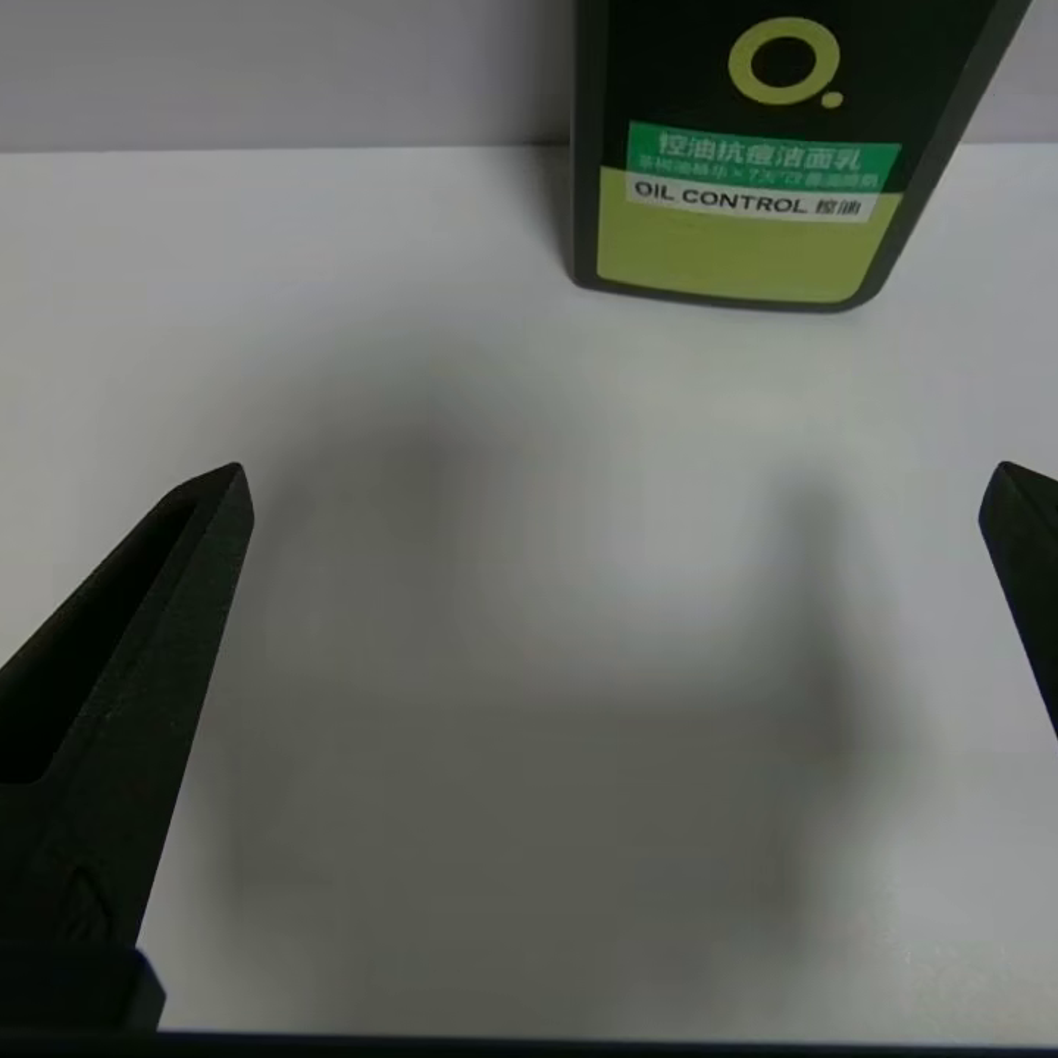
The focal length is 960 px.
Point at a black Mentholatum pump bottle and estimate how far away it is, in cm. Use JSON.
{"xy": [775, 112], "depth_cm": 14.8}
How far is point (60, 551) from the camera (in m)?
0.191
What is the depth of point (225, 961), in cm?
16.2
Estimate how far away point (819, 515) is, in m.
0.189
